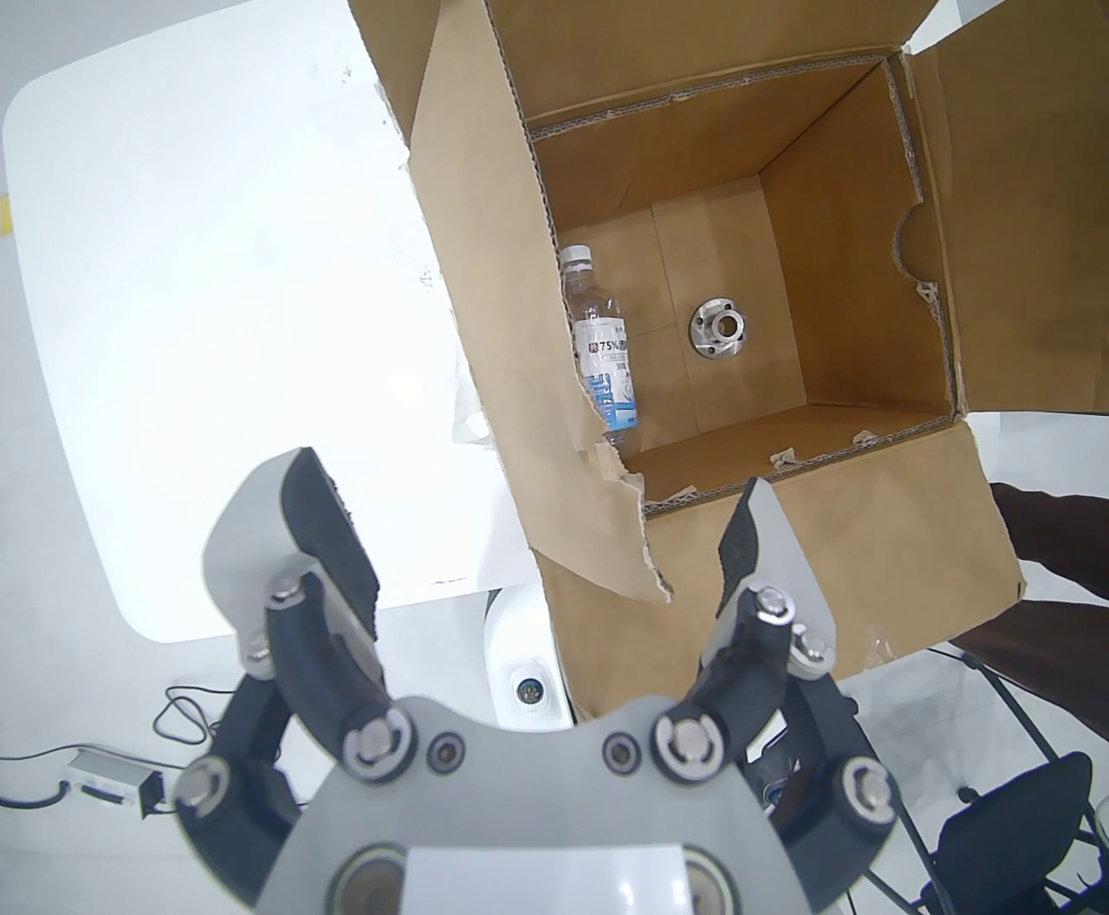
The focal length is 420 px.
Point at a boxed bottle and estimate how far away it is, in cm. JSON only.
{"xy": [603, 347], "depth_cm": 33.3}
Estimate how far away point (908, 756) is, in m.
1.199
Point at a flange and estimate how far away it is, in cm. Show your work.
Location: (720, 329)
Endpoints: (717, 298), (717, 360)
Apparent size = 360 - 298 = 62 px
Physical size ≈ 5.7 cm
Distance = focal length × physical size / apparent size = 420 × 5.7 / 62 = 38.6 cm
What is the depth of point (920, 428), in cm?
26.3
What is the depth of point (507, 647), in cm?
74.7
